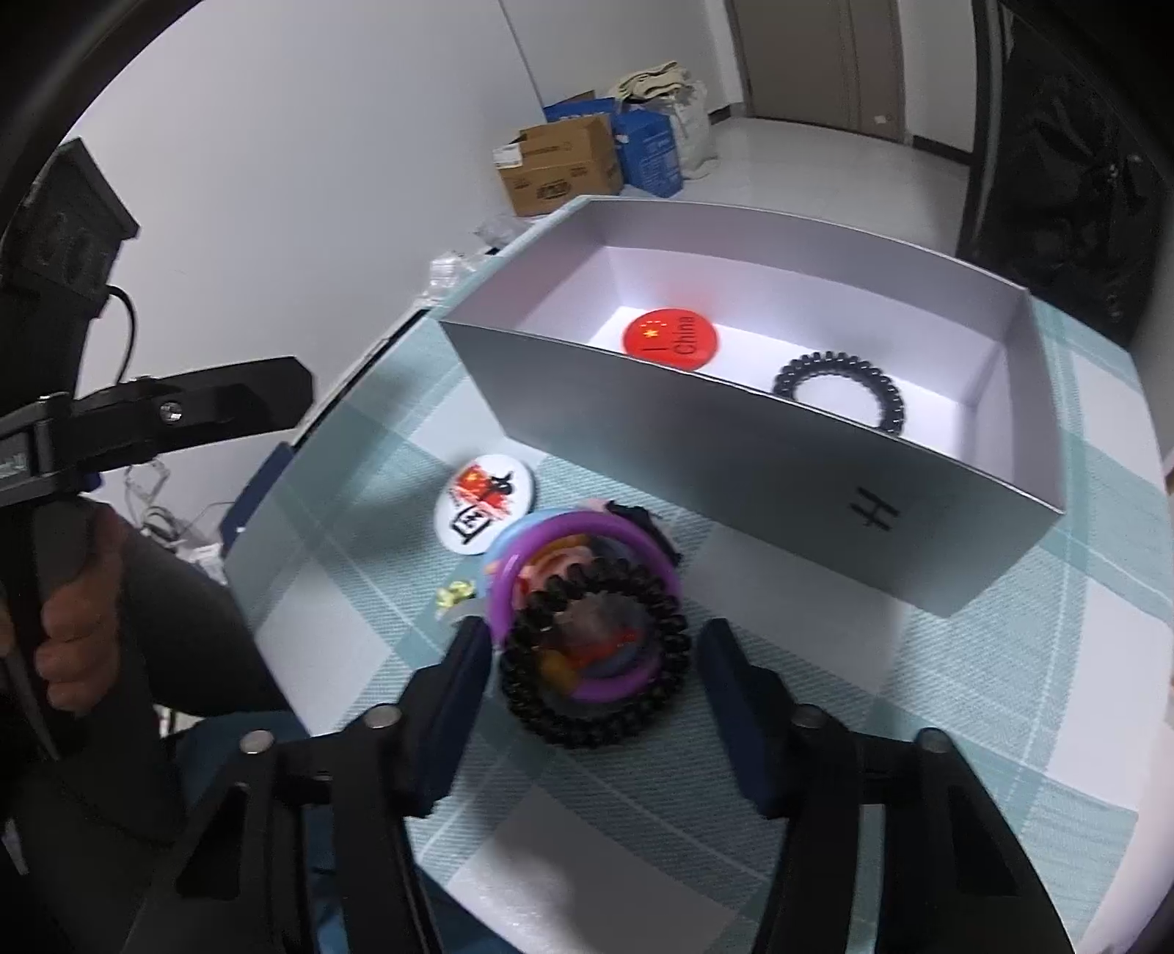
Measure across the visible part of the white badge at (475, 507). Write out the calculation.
Actual span ~ 4.4 cm
Opposite edges: (439, 539), (525, 464)
Span in pixels = sqrt((525 - 439)**2 + (539 - 464)**2) = 114 px
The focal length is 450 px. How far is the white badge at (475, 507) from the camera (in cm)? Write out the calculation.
Distance = focal length * actual span / span in pixels = 450 * 4.4 / 114 = 17.4 cm
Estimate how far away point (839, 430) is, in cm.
8.3
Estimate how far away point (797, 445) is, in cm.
9.5
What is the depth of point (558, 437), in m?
0.16
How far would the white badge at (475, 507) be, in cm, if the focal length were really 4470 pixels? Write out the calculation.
Distance = focal length * actual span / span in pixels = 4470 * 4.4 / 114 = 172.5 cm
